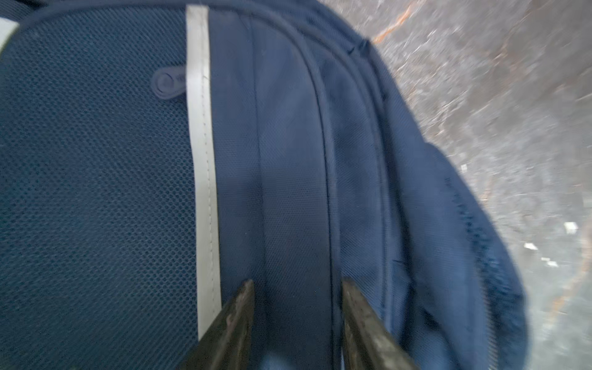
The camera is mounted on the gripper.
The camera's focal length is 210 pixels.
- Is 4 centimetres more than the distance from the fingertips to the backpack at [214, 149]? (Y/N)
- N
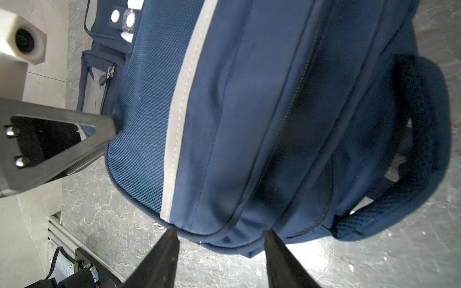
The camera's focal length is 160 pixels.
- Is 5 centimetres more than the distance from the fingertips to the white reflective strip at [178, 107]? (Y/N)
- N
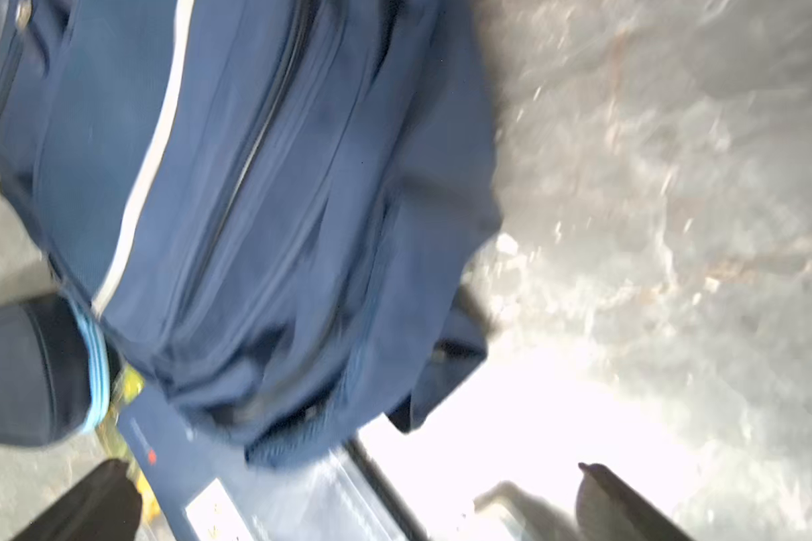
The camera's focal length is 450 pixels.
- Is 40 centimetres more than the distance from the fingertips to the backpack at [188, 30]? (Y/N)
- Y
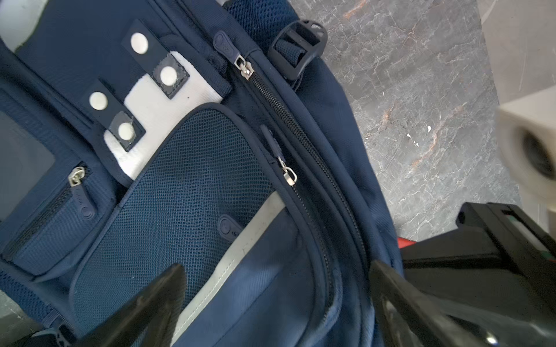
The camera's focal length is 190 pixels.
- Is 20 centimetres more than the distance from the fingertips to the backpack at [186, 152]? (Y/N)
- Y
